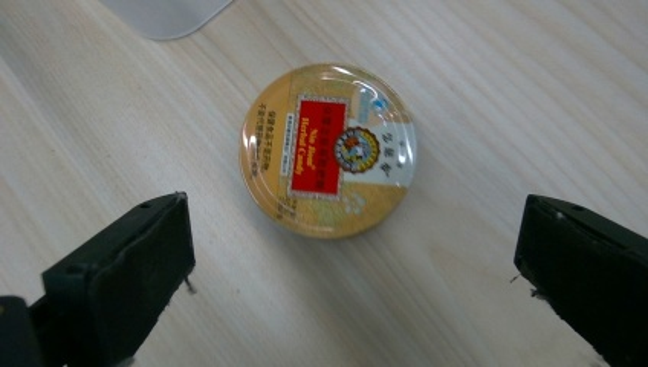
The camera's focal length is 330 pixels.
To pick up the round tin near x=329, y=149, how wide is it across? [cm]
I'd say 7.1 cm.
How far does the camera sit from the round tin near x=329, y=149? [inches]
Somewhere near 5.3 in.
